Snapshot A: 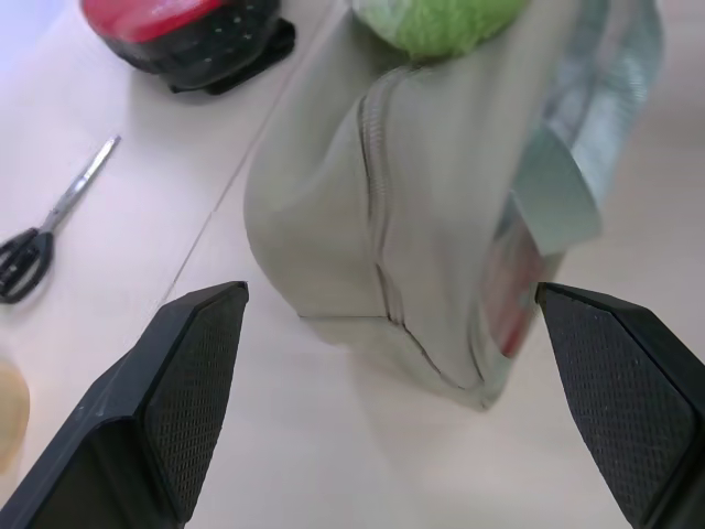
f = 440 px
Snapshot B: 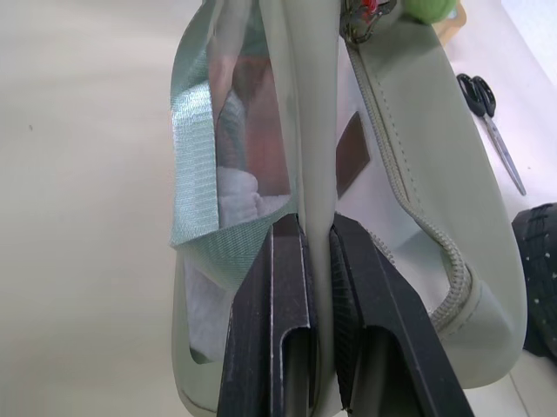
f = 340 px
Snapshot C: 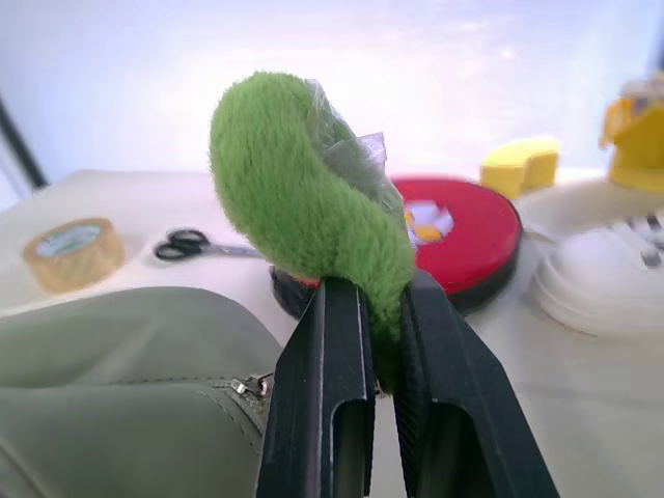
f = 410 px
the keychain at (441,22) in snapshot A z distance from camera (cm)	12
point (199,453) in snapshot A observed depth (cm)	7
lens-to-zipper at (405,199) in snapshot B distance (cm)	12
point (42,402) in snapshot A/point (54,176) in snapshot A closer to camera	point (42,402) in snapshot A
